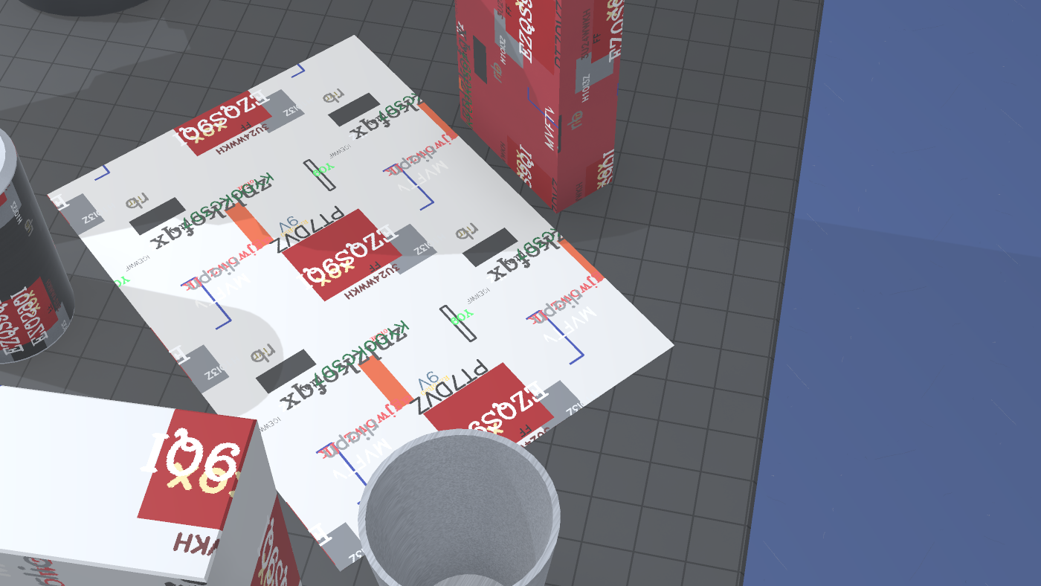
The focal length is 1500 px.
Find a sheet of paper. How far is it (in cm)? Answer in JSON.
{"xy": [352, 280], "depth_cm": 80.8}
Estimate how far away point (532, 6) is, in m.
0.736
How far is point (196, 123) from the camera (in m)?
0.878
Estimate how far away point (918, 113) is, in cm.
194.0
